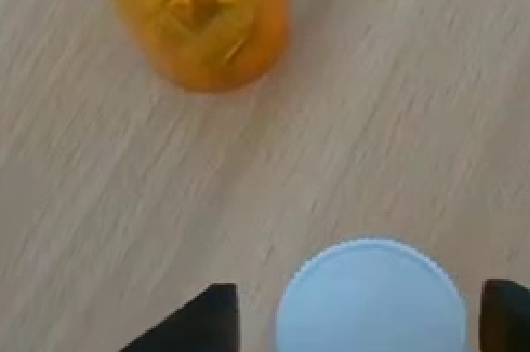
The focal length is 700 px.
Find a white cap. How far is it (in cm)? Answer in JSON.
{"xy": [371, 337], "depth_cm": 9.6}
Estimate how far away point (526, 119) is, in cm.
16.0
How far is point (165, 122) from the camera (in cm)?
16.6
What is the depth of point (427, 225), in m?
0.156
